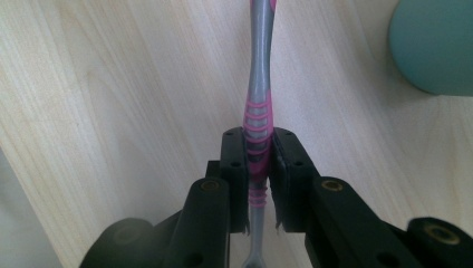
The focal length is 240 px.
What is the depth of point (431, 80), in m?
0.128
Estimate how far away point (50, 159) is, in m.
0.150
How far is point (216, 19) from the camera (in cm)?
14.2
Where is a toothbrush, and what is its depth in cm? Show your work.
Location: (258, 108)
Edge pixels: (244, 133), (271, 134)
Span in the image = sqrt((271 - 244)^2 + (134 - 133)^2) = 27 px
Actual span: about 1.0 cm
Distance = focal length * actual span / span in the image = 240 * 1.0 / 27 = 8.9 cm
